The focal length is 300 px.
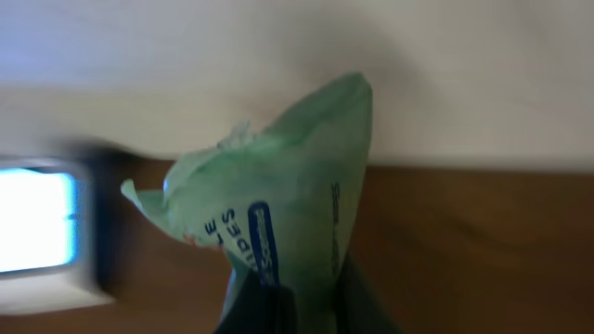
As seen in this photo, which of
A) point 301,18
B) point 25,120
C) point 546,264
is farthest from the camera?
point 546,264

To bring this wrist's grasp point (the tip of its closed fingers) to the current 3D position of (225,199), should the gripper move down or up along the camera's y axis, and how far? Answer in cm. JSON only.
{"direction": "up", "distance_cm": 2.6}

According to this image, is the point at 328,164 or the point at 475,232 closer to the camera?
the point at 328,164

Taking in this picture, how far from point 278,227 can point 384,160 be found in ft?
1.00

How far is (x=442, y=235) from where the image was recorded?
331mm

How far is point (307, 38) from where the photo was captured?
0.20 metres

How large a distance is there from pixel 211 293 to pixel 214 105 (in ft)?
0.59

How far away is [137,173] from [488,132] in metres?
0.39

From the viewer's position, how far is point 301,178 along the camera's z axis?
79 mm

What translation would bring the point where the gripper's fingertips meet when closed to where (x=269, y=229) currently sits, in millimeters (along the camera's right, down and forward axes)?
(-6, -19, -18)

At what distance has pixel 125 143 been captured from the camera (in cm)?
31.6

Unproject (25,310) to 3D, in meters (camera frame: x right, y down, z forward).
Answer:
(-0.237, 0.128, 0.264)

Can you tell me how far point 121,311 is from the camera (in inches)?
10.95

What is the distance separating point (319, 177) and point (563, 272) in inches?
15.50

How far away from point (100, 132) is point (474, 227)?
41.0 centimetres

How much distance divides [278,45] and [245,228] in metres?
0.16

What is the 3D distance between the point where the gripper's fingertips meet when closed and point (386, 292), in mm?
247

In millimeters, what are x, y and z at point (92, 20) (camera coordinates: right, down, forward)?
(-124, -89, 182)

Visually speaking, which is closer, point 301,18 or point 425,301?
point 301,18

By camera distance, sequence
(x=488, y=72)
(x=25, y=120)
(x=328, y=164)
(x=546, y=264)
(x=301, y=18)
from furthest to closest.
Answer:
(x=546, y=264) > (x=25, y=120) > (x=488, y=72) > (x=301, y=18) > (x=328, y=164)

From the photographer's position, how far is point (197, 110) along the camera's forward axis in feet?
0.89

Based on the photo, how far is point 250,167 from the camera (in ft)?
0.27

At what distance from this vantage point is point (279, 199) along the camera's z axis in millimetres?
78

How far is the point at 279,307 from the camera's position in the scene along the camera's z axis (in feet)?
0.20

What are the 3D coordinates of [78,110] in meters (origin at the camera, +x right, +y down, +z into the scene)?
(-0.190, -0.048, 0.263)

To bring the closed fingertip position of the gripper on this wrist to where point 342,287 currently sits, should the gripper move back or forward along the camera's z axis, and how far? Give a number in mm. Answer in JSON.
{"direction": "back", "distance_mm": 30}

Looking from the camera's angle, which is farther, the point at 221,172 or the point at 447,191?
the point at 447,191
